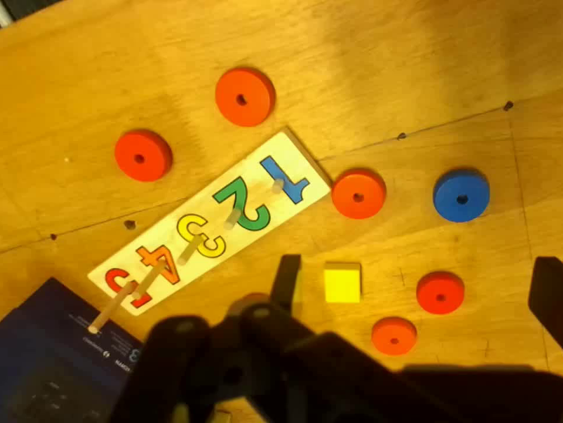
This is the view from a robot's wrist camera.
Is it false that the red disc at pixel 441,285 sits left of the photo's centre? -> yes
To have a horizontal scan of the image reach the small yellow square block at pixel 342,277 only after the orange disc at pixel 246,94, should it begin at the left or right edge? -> left
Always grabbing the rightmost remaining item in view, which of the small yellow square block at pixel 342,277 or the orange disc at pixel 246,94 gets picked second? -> the orange disc
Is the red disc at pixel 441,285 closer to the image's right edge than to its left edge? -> yes
